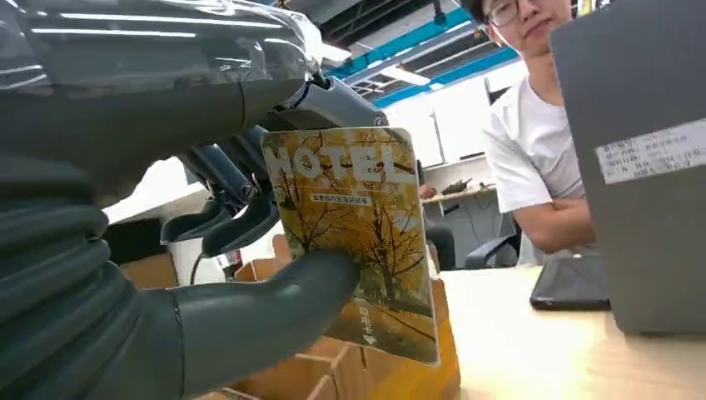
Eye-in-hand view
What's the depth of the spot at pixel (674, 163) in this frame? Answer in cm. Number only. 23.1
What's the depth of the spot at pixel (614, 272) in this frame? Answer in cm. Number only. 26.8
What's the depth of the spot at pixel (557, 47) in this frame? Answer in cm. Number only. 25.0
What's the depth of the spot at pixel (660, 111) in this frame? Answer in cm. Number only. 22.9
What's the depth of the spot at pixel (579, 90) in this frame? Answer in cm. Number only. 24.8
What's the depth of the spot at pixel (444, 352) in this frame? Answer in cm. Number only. 25.6
